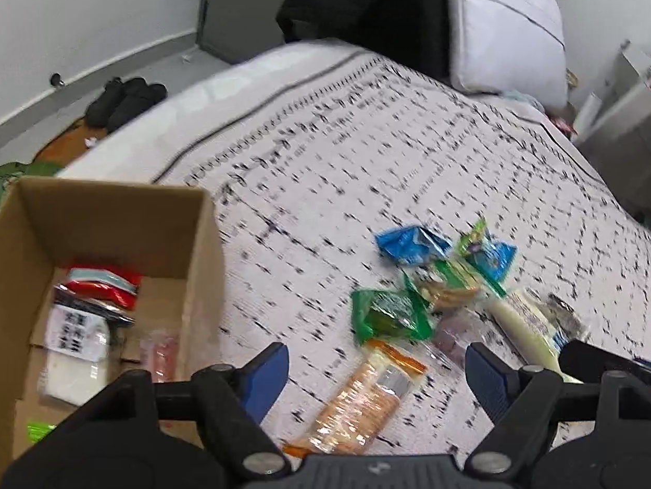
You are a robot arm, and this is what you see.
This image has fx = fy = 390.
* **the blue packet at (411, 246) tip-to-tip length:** 63 millimeters
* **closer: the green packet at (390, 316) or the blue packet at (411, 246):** the green packet
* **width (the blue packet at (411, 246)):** 35 millimeters
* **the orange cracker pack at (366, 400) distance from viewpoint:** 233 millimeters
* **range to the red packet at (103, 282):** 225 millimeters
